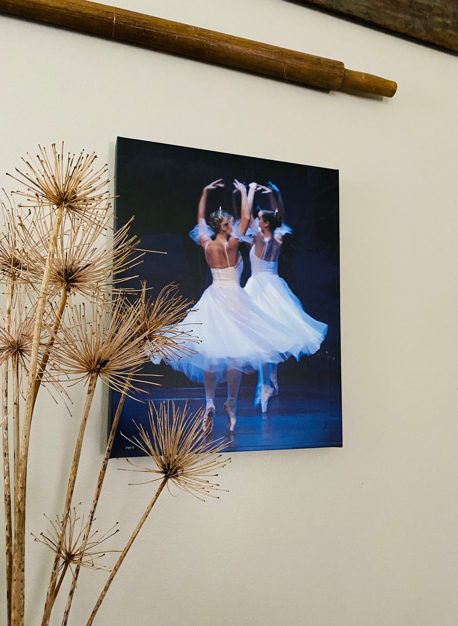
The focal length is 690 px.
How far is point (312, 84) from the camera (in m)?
1.285
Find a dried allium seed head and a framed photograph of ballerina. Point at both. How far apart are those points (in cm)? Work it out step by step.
Dried allium seed head: pixel (83, 258), depth: about 93.7 cm
Framed photograph of ballerina: pixel (238, 292), depth: about 117.8 cm
Offset in the image plane: about 21.7 cm
Depth offset = 117.8 - 93.7 = 24.1 cm
Distance = sqrt(offset in the image plane^2 + depth offset^2) = sqrt(21.7^2 + 24.1^2) = 32.4 cm
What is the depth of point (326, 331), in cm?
123.2
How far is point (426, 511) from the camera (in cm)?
130.9
